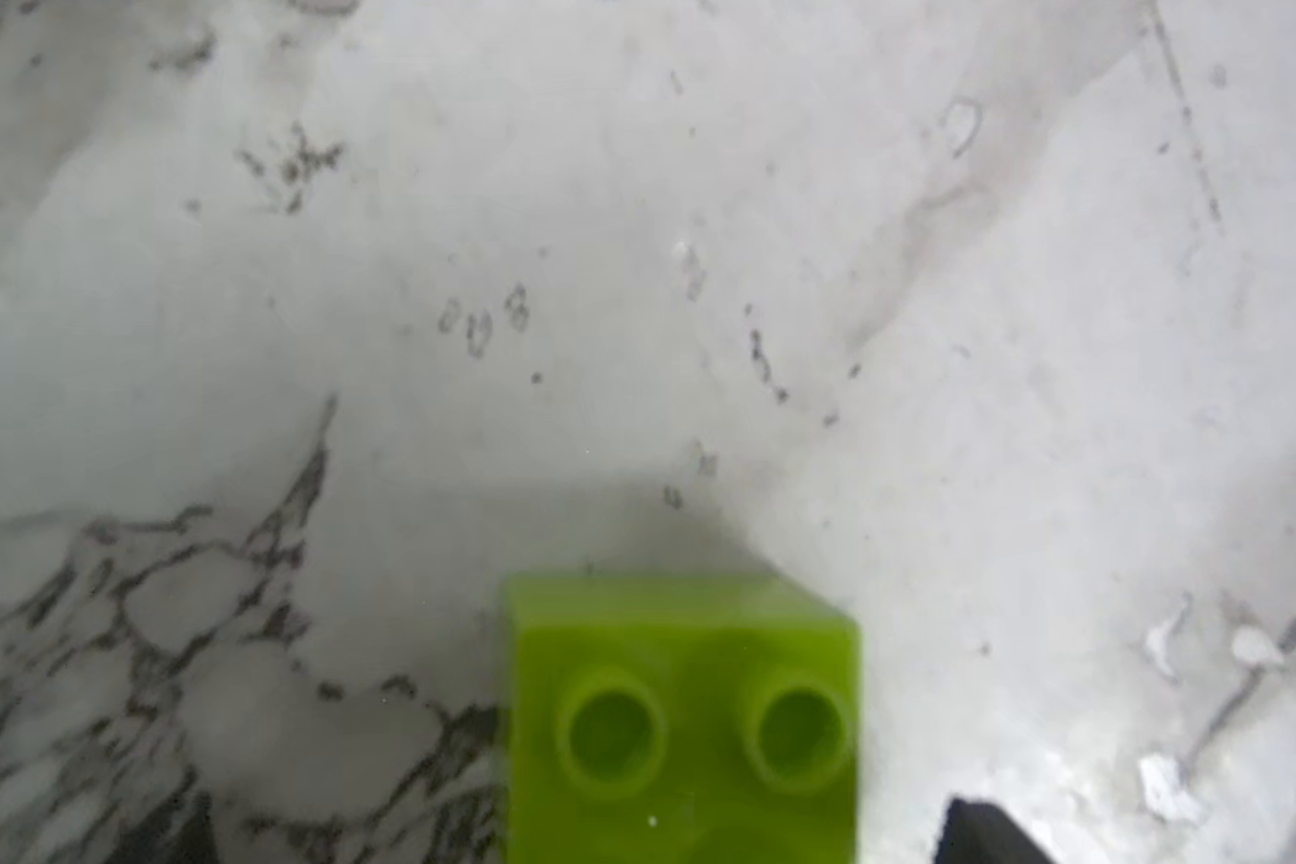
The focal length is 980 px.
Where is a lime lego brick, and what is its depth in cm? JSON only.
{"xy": [681, 683], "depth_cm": 8.8}
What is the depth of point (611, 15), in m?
0.099
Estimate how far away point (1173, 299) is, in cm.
10.9
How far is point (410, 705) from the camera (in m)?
0.092
